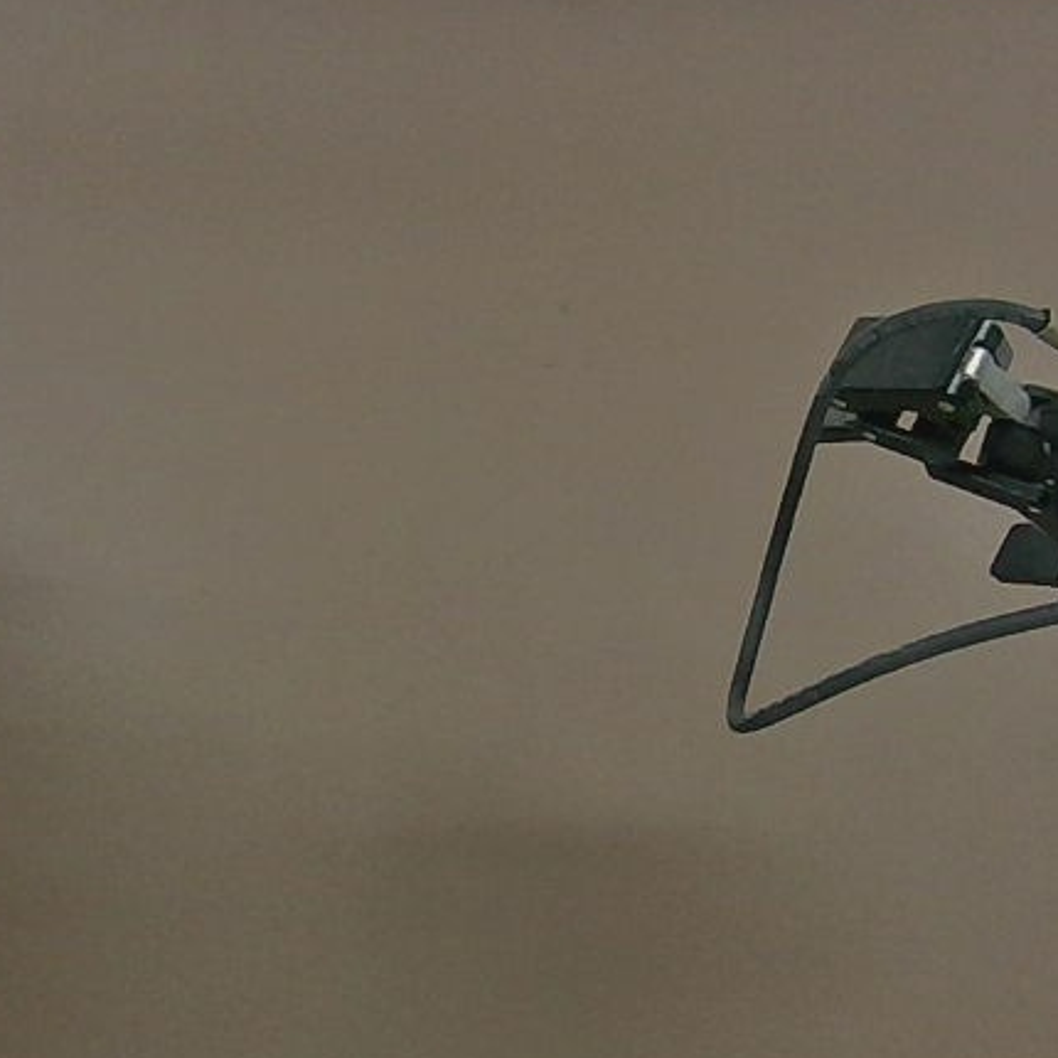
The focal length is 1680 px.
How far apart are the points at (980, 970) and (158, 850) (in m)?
0.424
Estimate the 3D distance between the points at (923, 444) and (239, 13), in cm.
57.1
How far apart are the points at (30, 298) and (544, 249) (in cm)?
27.7
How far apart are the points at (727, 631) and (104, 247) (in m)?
0.392
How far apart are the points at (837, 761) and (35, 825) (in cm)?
41.3
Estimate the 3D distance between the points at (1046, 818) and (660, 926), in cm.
20.7
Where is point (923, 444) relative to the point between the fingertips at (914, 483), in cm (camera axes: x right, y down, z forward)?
-1.3, -0.6, -7.4
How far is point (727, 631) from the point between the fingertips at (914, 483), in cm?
29.5
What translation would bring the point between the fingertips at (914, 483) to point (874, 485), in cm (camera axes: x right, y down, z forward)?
4.2, -2.3, 29.7
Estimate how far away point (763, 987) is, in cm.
85.7
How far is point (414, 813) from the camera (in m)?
0.864
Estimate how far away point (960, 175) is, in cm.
92.6
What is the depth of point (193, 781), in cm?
86.6
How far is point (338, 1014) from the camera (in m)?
0.851
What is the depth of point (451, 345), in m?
0.900
